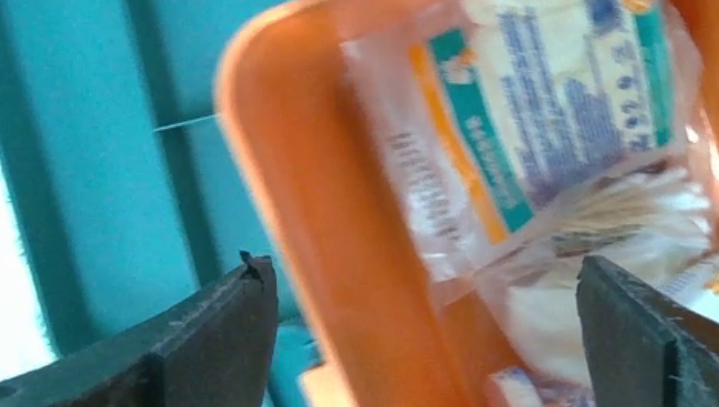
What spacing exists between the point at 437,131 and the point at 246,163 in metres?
0.080

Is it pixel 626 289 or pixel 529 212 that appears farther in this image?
pixel 529 212

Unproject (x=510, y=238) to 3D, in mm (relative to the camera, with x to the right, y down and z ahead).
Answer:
(58, 13, 247)

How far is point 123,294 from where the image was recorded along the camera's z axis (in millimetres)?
342

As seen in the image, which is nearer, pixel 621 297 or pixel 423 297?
pixel 621 297

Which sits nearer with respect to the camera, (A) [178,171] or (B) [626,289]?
(B) [626,289]

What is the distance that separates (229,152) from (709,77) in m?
0.210

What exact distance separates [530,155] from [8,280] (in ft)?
0.894

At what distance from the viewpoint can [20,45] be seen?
0.332 meters

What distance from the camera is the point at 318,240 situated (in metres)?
0.203

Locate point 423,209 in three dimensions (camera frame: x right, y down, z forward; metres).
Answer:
(0.024, 0.002, 0.248)

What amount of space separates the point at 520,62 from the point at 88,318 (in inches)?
9.75

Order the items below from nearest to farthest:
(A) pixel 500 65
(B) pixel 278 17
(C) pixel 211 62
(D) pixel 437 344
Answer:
(B) pixel 278 17 → (A) pixel 500 65 → (D) pixel 437 344 → (C) pixel 211 62

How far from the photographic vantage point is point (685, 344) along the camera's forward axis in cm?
8.7

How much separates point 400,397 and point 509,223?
0.075 metres

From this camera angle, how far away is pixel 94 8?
0.321 meters

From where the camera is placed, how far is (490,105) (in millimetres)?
235

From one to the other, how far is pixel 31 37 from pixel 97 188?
3.05 inches

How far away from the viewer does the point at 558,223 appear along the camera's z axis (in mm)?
254

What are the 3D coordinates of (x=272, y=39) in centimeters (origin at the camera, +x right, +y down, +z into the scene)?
(-2.4, -4.6, 18.9)

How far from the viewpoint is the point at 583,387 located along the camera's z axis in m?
0.279

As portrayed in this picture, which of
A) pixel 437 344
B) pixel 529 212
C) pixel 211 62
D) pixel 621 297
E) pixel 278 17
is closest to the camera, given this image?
pixel 621 297

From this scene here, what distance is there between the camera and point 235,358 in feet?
0.398
